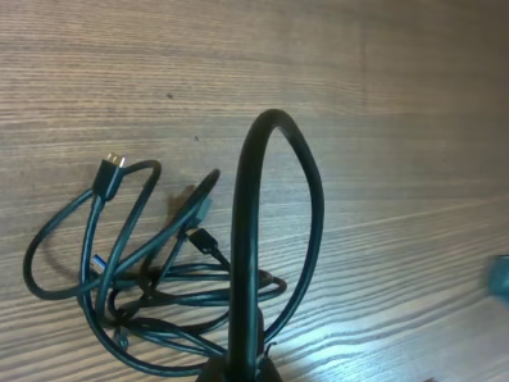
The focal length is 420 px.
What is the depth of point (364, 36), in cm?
45.8
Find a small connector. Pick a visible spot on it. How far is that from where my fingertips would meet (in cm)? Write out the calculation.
Where the fingertips would meet: at (239, 378), depth ≈ 9.5 cm
Small connector: at (109, 173), depth ≈ 32.5 cm
Ahead = object depth − fingertip depth = 32.5 − 9.5 = 23.0 cm
Right of the fingertips ≈ -10.4 cm
Down from the fingertips ≈ -7.9 cm
Distance = √(ahead² + right² + down²) = √(23.0² + (-10.4)² + (-7.9)²) = 26.4 cm
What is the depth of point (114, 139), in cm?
33.3
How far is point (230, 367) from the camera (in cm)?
8.8
